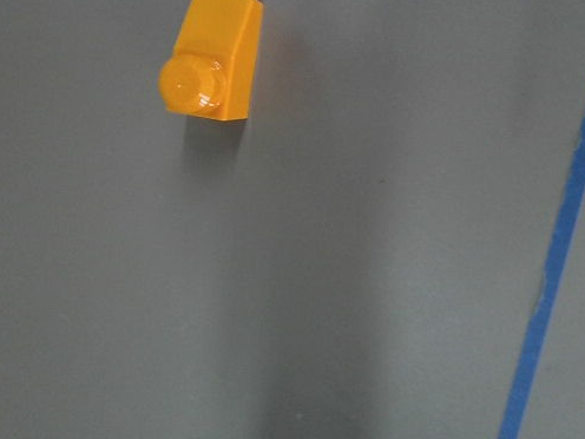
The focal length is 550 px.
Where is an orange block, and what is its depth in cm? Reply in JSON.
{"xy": [205, 79], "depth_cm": 25.0}
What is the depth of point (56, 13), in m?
0.308
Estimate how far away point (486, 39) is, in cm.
28.1
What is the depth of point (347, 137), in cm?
29.5
